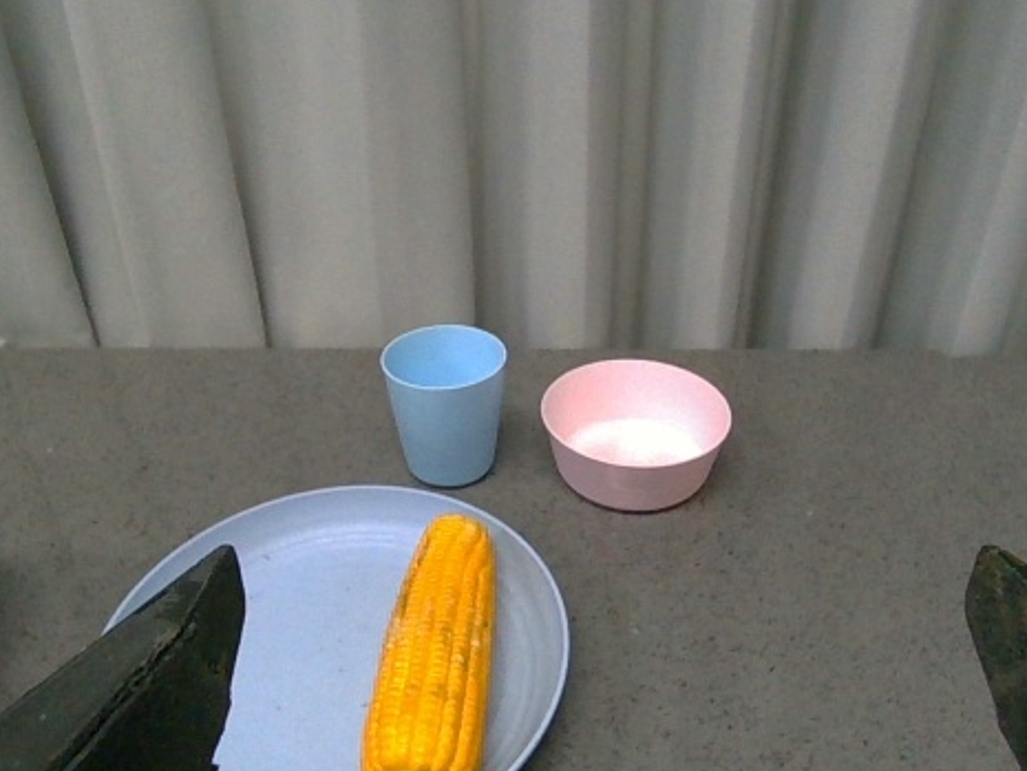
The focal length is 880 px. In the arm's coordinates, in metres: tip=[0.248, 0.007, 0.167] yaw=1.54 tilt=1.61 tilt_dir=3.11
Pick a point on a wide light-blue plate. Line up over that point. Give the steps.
Wide light-blue plate: at (325, 553)
Where the gripper would land: below the picture
Error right in the picture ~ -0.123 m
Error up in the picture ~ 0.316 m
Picture right, in the arm's axes = (cos(yaw), sin(yaw)) = (cos(1.54), sin(1.54)) = (0.031, 1.000)
Picture up, in the arm's axes = (-sin(yaw), cos(yaw)) = (-1.000, 0.031)
Move = error right * picture right + error up * picture up = -0.123 * (0.031, 1.000) + 0.316 * (-1.000, 0.031) = (-0.320, -0.113) m
Target = tip + move = (0.248, 0.007) + (-0.320, -0.113) = (-0.072, -0.106) m
Length of the move = sqrt((-0.320)**2 + (-0.113)**2) = 0.339 m
Already lined up (within 0.02 m)? 0.339 >= 0.02, so no
